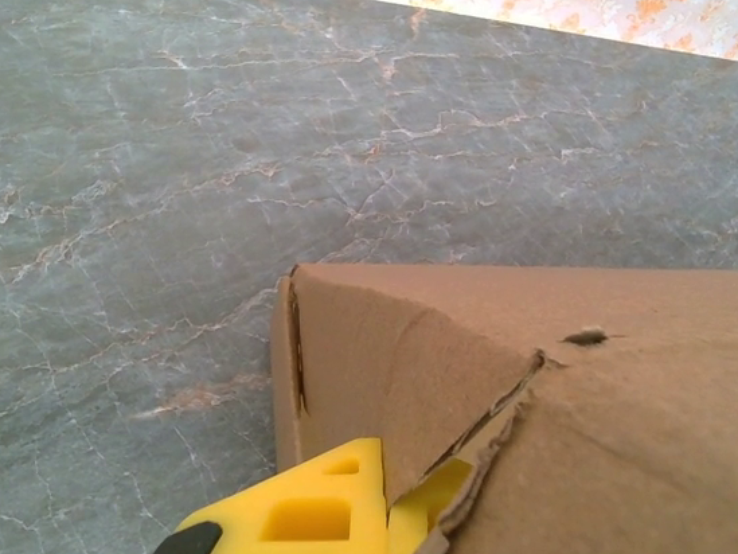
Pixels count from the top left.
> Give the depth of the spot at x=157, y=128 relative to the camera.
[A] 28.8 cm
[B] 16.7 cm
[A]
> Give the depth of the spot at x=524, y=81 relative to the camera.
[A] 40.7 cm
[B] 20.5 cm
[A]
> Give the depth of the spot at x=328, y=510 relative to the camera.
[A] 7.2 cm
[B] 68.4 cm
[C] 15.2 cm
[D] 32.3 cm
[A]
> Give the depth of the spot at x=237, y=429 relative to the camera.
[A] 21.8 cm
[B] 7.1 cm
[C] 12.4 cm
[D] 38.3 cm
[A]
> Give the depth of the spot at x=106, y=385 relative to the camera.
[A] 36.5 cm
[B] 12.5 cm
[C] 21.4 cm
[C]
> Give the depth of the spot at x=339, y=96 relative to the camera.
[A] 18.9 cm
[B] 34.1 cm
[B]
